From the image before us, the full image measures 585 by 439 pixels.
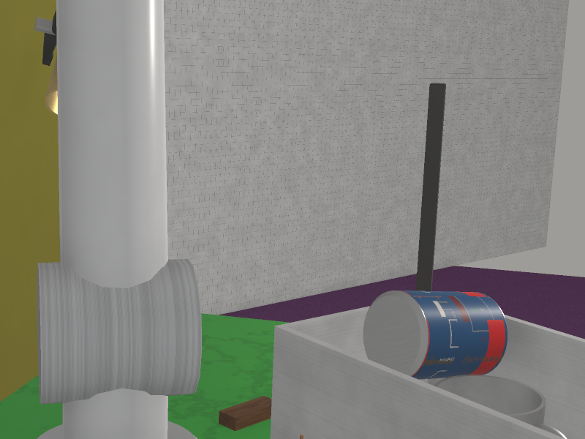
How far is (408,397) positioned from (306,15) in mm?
3816

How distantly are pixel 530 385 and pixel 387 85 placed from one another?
4.055 metres

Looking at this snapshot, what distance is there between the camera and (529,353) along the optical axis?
846mm

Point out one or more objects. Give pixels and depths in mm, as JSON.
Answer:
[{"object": "can", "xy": [436, 333], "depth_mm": 765}]

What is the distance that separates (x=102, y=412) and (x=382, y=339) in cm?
23.4

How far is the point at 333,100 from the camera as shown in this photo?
179.85 inches

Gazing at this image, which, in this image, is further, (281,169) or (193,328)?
(281,169)

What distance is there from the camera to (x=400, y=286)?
4.935 metres

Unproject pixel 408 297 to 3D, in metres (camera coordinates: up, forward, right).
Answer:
(-0.063, 0.776, 0.094)

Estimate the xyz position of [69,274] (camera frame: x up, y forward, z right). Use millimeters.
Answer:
(-40, 708, -165)

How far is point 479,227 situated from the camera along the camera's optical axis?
5536mm

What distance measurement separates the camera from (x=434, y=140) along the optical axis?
3.776m

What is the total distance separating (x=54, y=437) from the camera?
774 millimetres

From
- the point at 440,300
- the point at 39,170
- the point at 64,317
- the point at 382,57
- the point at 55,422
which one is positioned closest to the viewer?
the point at 64,317

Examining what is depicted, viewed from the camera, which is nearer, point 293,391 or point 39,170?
point 293,391

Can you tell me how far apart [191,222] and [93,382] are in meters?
3.438

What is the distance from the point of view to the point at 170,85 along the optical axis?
3927 millimetres

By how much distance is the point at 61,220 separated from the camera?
2.386 ft
